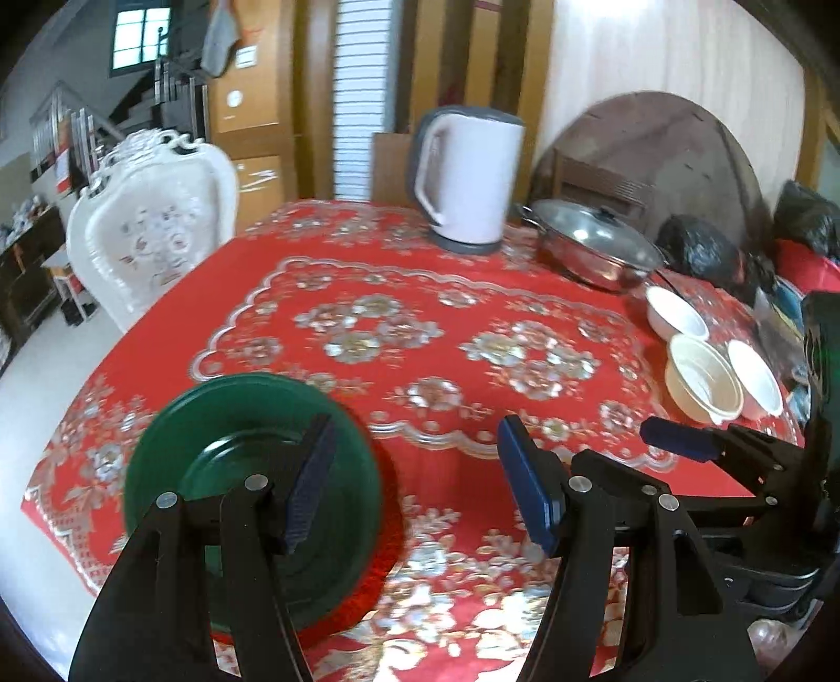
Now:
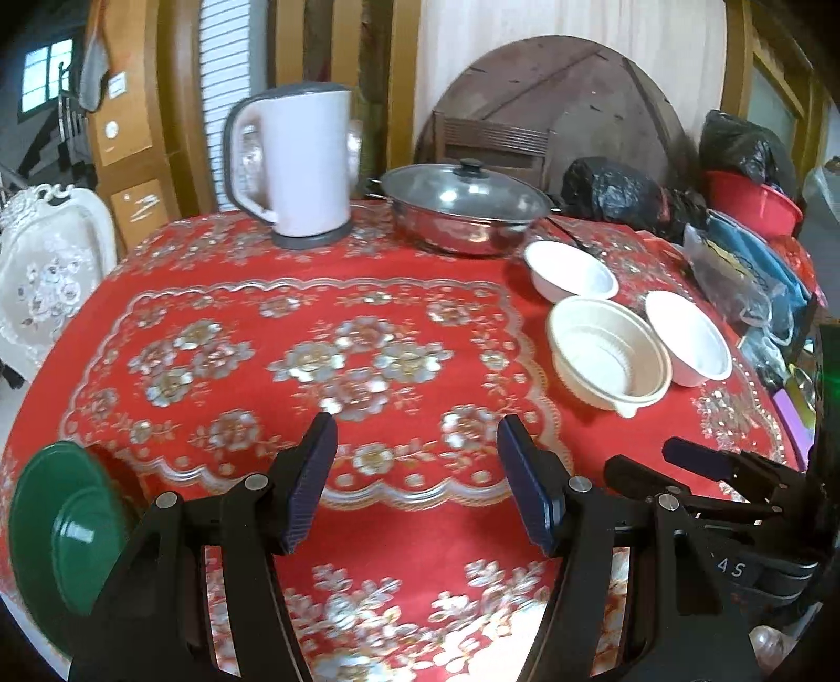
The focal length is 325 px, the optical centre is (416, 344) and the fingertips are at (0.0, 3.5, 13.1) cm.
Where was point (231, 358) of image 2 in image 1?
[420, 333]
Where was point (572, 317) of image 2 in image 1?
[680, 350]
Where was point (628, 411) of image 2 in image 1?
[717, 420]
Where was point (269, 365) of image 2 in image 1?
[460, 345]
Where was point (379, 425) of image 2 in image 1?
[557, 405]
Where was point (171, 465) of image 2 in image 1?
[366, 417]
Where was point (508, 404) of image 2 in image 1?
[639, 405]
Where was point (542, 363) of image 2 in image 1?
[657, 381]
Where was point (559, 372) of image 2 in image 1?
[670, 389]
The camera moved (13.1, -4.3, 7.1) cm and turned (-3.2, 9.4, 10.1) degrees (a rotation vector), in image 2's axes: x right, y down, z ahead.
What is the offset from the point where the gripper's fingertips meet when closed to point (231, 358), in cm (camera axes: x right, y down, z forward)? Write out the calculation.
In image 1: (420, 333)
Lens distortion: too large to triangulate
Estimated depth ≈ 29.7 cm
Right of the camera ≈ -19.0 cm
Down from the camera ≈ 1.4 cm
From the fingertips = (right, down, depth) - fingertips = (-19.0, 1.4, 29.7) - (0.0, 3.5, 13.1) = (-19.0, -2.1, 16.6) cm
If I closed now, would that point be between the fingertips? no
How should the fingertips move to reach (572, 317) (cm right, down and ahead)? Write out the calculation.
In image 1: (680, 350)
Lens distortion: too large to triangulate
Estimated depth ≈ 32.6 cm
Right of the camera ≈ 17.1 cm
Down from the camera ≈ -3.0 cm
From the fingertips = (right, down, depth) - fingertips = (17.1, -3.0, 32.6) - (0.0, 3.5, 13.1) = (17.1, -6.5, 19.5) cm
If I closed now, would that point be between the fingertips? no
